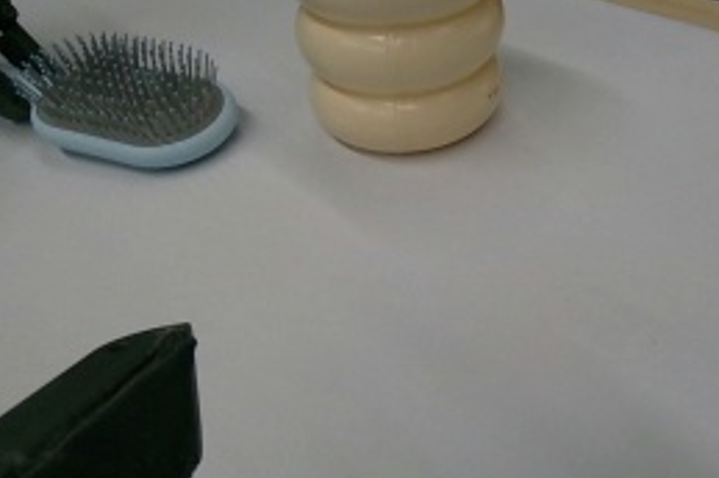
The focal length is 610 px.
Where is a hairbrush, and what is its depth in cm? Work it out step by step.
Position in the image: (129, 95)
Edge pixels: (31, 102), (234, 102)
Apparent size = 234 - 31 = 203 px
Real size: about 11.0 cm
Depth = focal length * real size / apparent size = 610 * 11.0 / 203 = 33.1 cm
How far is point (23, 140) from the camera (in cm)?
34.8
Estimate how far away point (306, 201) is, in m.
0.291
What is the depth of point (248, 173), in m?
0.310
